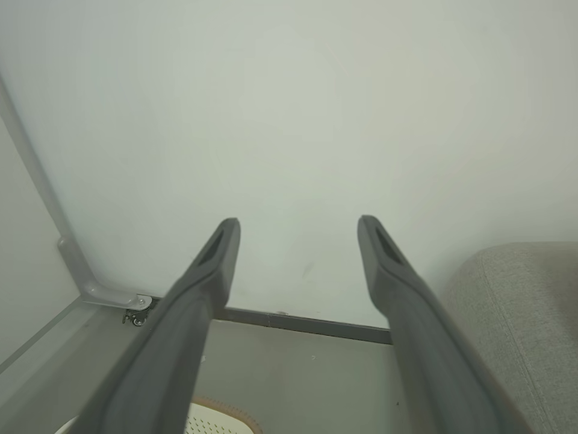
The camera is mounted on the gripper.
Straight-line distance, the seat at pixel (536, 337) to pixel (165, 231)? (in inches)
25.0 in
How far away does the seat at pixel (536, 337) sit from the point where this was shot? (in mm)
277 mm
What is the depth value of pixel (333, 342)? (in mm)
669 mm
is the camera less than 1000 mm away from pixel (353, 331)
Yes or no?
yes
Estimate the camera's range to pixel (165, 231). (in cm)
65.1 cm
